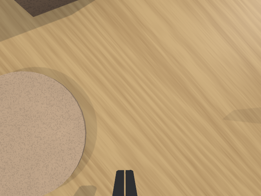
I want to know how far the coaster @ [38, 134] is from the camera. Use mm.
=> 157 mm
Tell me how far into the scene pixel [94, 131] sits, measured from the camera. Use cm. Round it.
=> 16 cm
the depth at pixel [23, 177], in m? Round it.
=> 0.16 m
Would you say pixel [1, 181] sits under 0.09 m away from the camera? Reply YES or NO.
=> NO
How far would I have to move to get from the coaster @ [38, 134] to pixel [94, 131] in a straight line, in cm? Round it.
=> 4 cm
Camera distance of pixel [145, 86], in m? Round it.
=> 0.16 m
